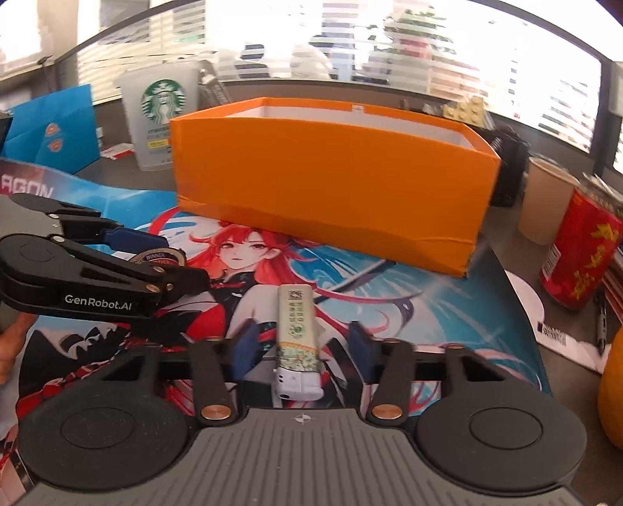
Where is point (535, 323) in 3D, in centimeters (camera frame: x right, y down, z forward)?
(19.0, 5.2, 17.3)

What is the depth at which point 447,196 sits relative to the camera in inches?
7.30

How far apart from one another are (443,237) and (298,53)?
436 millimetres

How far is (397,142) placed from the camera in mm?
179

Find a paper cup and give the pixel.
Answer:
(545,202)

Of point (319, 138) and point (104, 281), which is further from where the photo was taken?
point (319, 138)

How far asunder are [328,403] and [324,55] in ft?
1.70

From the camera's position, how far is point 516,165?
0.32 meters

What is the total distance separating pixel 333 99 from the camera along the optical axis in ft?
1.50

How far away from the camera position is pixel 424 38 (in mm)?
349

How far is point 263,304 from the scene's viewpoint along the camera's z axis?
19.4 centimetres

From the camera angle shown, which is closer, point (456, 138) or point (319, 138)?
point (319, 138)

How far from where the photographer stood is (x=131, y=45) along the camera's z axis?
48.6 centimetres

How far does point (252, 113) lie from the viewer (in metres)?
0.37

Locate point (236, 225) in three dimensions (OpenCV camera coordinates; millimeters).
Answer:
(-62, -32, 277)

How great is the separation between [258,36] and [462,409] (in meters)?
0.60

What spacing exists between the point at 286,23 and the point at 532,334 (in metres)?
0.57

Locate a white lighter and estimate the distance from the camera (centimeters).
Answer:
[299,339], 14.6 centimeters

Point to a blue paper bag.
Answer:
[58,128]

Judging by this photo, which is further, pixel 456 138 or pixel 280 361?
pixel 456 138
